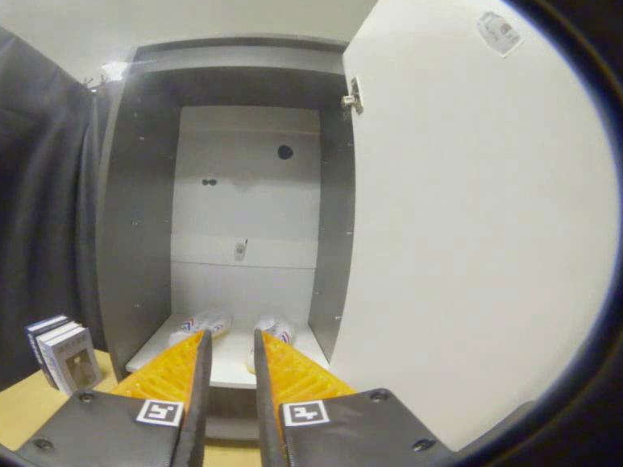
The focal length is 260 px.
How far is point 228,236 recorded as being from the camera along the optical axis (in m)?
0.507

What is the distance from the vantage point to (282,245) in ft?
1.744

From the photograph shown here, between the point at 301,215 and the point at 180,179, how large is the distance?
260 mm

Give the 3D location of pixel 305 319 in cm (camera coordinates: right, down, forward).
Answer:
(-0.4, 21.6, 55.7)

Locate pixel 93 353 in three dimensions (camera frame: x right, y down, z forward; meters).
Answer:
(-0.550, 0.392, 0.457)

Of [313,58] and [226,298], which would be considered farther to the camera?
[226,298]

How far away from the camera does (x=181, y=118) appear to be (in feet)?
1.514

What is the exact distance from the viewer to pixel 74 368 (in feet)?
1.199

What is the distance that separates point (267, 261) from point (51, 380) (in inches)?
25.63

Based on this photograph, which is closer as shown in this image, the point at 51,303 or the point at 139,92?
the point at 139,92

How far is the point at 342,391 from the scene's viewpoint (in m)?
0.085

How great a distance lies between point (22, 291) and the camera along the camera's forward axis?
1.293 ft

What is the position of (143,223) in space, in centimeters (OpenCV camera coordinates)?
(-26.5, -1.8, 36.1)

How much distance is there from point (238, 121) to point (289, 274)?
0.384 m

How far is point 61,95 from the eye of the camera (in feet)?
1.507

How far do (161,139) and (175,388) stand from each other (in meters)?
0.461

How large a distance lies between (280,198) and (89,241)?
697 millimetres

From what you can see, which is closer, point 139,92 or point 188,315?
point 139,92

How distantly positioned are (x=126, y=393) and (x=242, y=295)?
0.474 metres

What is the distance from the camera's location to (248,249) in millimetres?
518

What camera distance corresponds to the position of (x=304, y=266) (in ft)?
1.785
